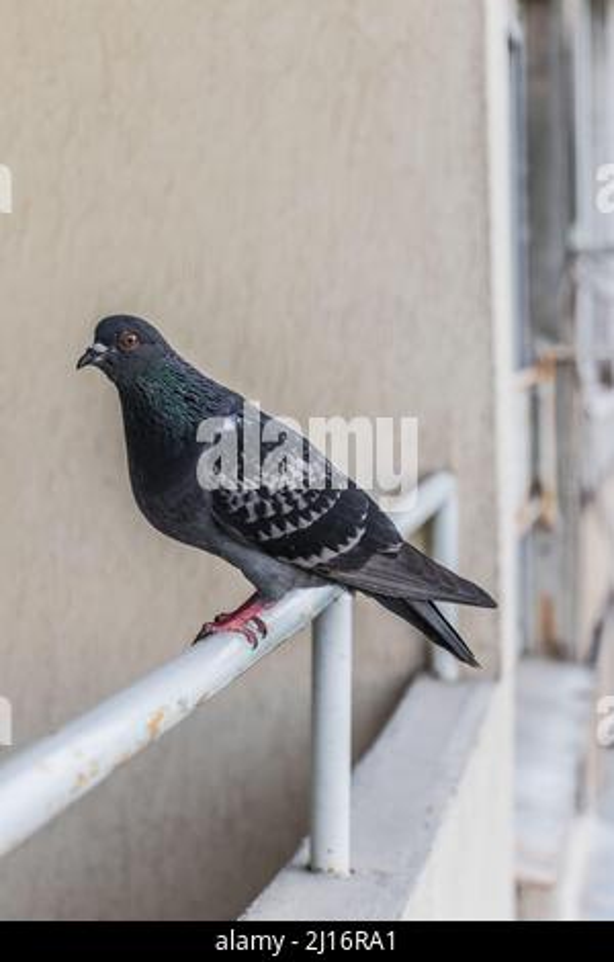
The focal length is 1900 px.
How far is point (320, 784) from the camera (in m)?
1.452
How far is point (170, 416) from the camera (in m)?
0.978
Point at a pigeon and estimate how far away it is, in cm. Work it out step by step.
Pixel: (258, 496)
Opposite edges: (82, 357), (475, 664)
Size in pixels = sqrt((475 - 82)^2 + (664 - 357)^2) = 499 px
Actual size ≈ 27.0 cm
Depth = focal length * actual size / size in pixels = 1900 * 27.0 / 499 = 102.8 cm
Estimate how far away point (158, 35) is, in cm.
106.7
